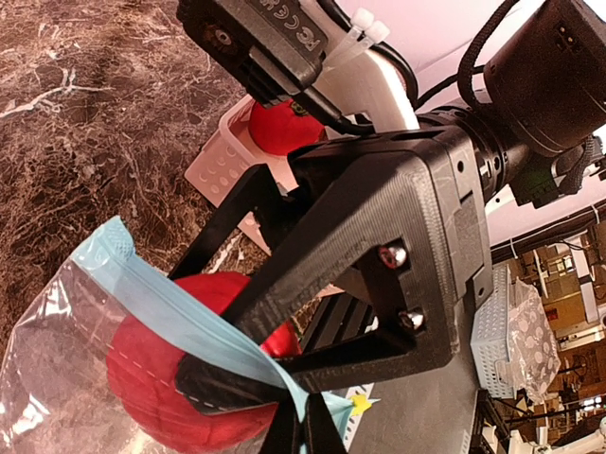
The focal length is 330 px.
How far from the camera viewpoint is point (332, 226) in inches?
2.87

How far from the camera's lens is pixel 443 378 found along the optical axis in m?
0.486

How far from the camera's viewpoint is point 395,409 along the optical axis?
37.1 cm

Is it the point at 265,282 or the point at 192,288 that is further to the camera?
the point at 192,288

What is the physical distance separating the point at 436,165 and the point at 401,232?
0.019 m

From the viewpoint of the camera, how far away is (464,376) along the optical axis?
552mm

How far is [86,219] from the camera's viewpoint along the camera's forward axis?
0.689 feet

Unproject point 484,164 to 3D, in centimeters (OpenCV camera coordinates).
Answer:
(7.9, -2.7, 11.8)

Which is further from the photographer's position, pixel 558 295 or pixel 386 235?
pixel 558 295

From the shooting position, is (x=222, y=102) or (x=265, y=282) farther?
(x=222, y=102)

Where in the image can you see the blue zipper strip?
(161,302)

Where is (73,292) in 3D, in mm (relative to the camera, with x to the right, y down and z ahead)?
(-138, 40, 167)

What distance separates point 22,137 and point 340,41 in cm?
24.8

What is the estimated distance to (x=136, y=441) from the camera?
17.2cm

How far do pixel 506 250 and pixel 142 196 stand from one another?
68.5 cm

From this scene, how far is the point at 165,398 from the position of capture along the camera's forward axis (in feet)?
0.301

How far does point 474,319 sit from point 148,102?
2.367 feet

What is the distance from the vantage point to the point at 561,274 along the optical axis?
3047mm

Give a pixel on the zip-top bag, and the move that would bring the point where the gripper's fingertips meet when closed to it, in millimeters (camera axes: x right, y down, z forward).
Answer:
(56, 350), offset (-154, 24, 66)
